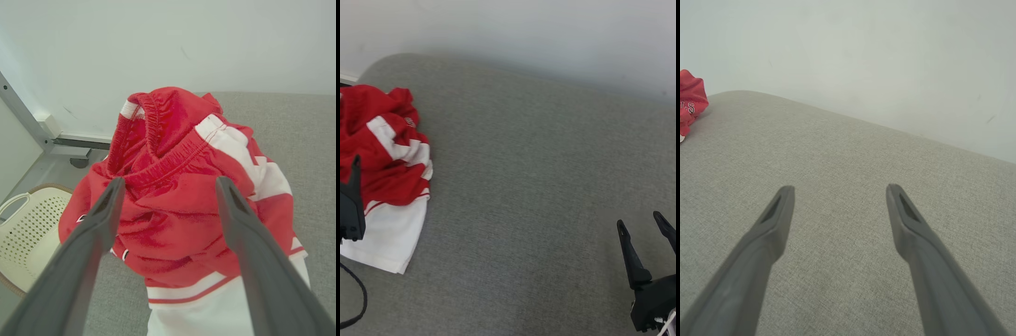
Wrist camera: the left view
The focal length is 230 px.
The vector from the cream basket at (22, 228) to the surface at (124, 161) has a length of 56.6 cm.
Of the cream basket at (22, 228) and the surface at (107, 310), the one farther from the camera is the cream basket at (22, 228).
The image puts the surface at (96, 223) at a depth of 7.7 cm.
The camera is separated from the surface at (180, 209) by 16.1 cm.
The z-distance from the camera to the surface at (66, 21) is 57.0 cm.
